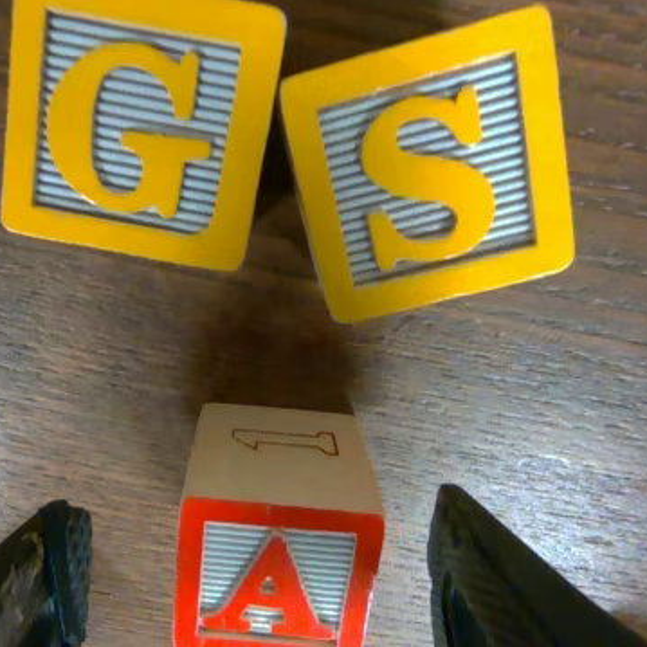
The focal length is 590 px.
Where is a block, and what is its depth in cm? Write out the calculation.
Position in the image: (428, 143)
Edges: (299, 199), (563, 135)
Apparent size = √((563 - 299)² + (199 - 135)²) = 272 px
True size ≈ 3.0 cm
Depth = focal length · true size / apparent size = 590 · 3.0 / 272 = 6.5 cm
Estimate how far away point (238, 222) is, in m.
0.071
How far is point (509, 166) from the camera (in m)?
0.067
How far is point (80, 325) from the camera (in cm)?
11.1
